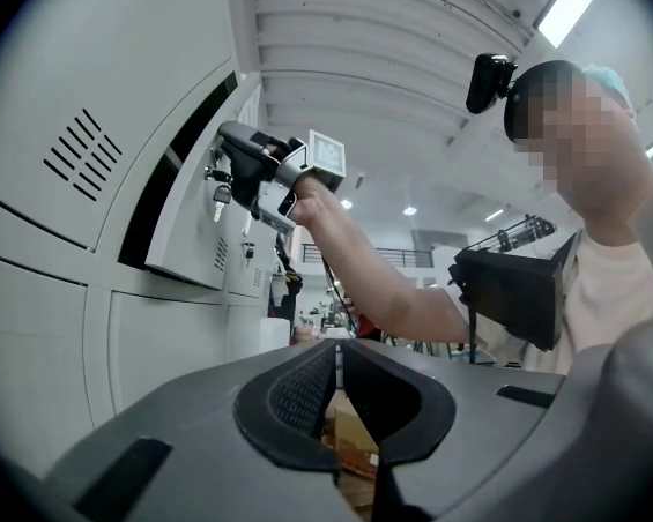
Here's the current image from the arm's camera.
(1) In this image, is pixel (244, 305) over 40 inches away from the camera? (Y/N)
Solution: N
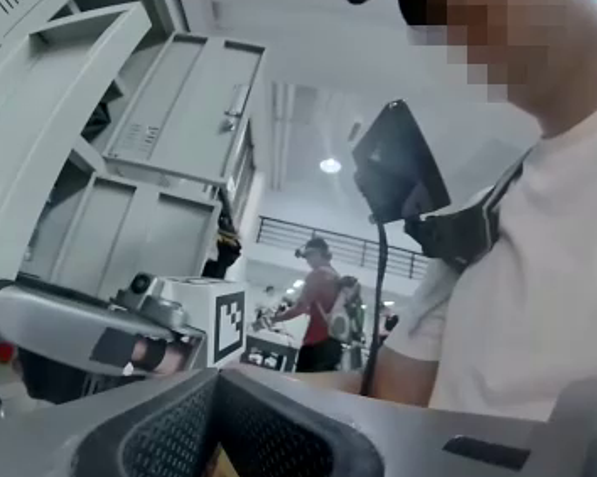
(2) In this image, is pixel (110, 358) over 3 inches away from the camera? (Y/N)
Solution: Y
